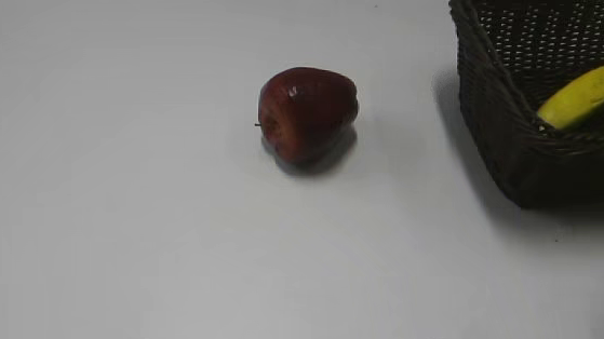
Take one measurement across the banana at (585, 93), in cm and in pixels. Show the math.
Real size ≈ 3.1 cm
Edges: (575, 78), (595, 109)
Size in pixels = √((595 - 575)² + (109 - 78)²) = 37 px
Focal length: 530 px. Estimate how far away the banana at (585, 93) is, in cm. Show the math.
Distance = focal length × real size / size in pixels = 530 × 3.1 / 37 = 44.4 cm
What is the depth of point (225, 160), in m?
0.460
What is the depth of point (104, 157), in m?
0.462
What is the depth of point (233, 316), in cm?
37.7
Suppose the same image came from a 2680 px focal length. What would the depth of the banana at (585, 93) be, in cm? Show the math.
Distance = focal length × real size / size in pixels = 2680 × 3.1 / 37 = 224.5 cm
